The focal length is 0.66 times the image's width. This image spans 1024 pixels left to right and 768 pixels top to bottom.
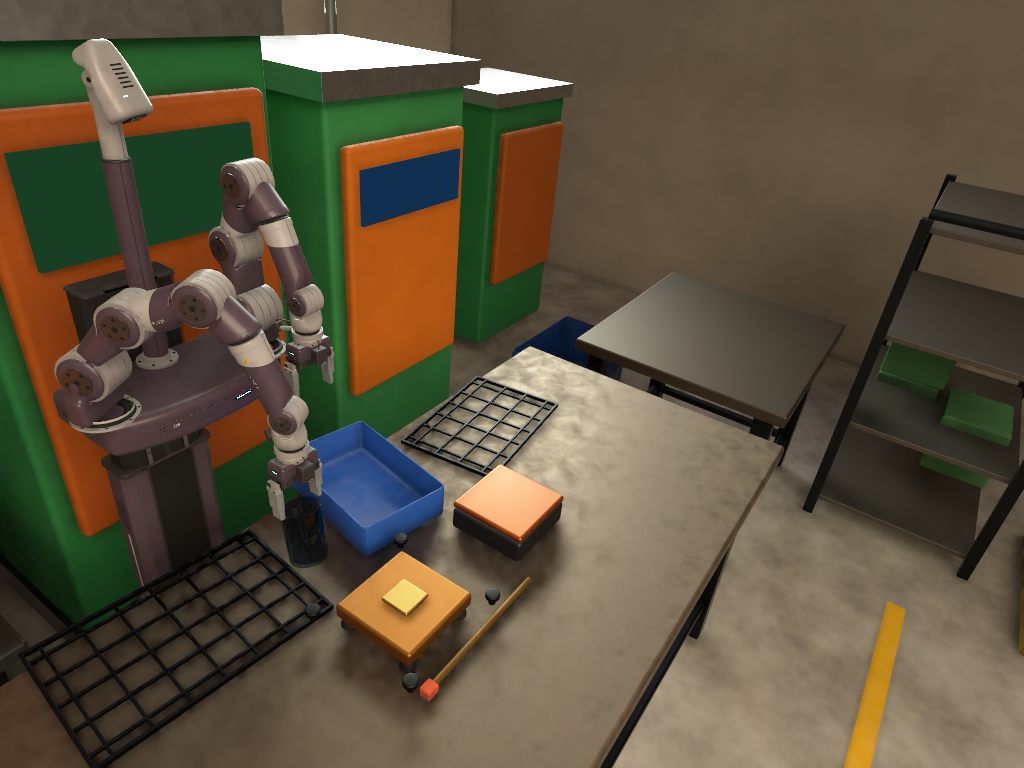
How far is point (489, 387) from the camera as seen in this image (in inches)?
88.65

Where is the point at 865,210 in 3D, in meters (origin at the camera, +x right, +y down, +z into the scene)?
(2.131, -1.046, 4.141)

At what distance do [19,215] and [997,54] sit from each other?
4307 millimetres

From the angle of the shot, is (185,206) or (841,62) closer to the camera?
(185,206)

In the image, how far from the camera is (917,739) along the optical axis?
226.2 cm

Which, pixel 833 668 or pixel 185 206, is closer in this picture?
pixel 185 206

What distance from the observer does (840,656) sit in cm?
252.0

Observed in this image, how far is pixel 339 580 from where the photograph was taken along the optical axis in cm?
152.1

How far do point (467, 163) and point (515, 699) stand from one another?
299.0 cm

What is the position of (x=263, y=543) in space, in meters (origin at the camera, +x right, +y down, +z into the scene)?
(-0.571, 0.367, 1.578)

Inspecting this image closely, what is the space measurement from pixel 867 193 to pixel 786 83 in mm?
817

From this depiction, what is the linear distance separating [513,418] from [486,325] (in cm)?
210.5

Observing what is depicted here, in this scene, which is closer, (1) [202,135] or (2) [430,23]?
(1) [202,135]

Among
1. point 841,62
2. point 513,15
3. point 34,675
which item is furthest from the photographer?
point 513,15

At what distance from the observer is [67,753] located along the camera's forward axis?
1.155m

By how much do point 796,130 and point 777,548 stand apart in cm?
262.2

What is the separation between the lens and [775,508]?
3.208 metres

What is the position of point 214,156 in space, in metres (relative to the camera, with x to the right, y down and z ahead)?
(-0.796, -0.609, 1.837)

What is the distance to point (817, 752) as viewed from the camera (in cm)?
219.3

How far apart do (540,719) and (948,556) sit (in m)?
2.566

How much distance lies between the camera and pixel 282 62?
2.207 meters

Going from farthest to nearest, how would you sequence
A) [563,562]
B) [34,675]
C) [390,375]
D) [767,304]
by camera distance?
[767,304]
[390,375]
[563,562]
[34,675]

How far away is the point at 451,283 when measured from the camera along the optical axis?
121.46 inches
